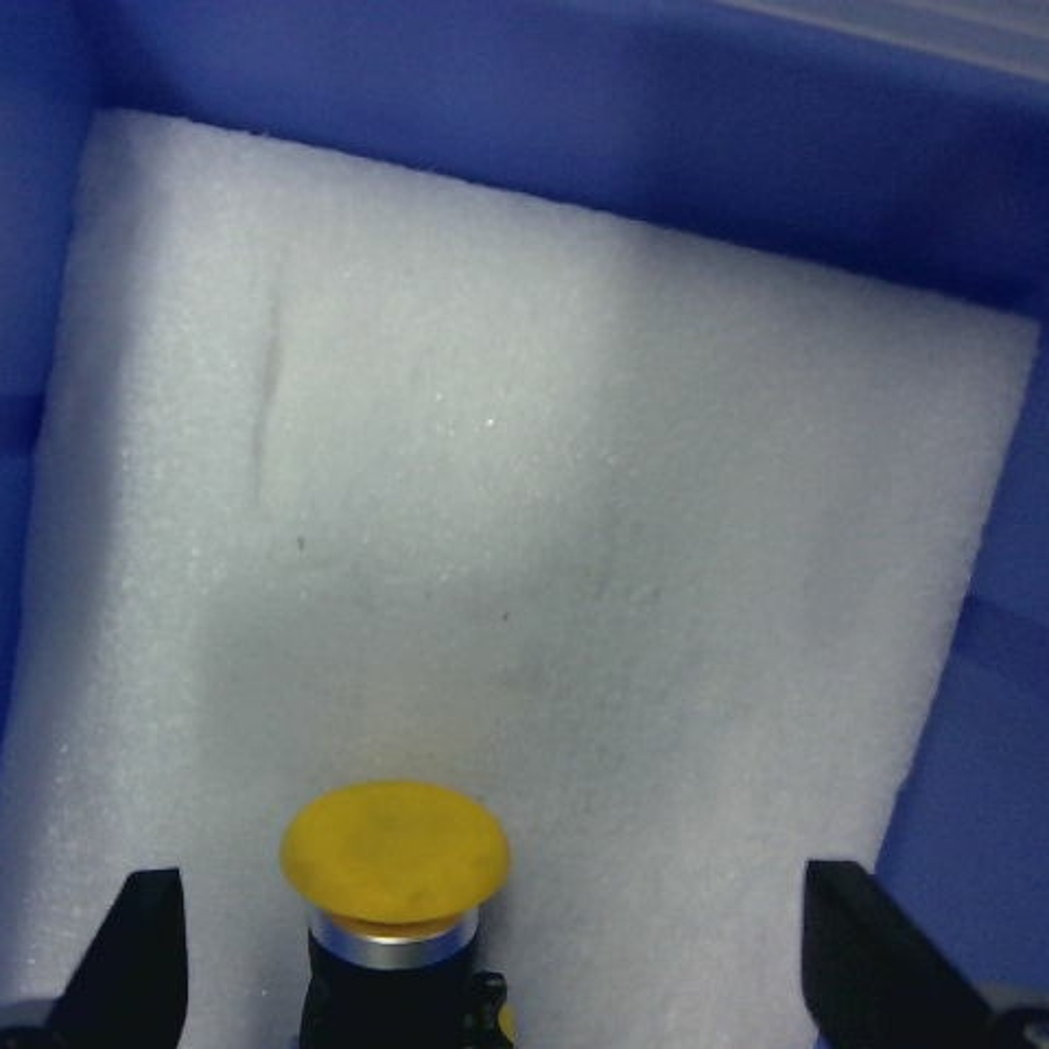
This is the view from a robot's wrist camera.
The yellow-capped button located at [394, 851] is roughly 3.8 cm across.
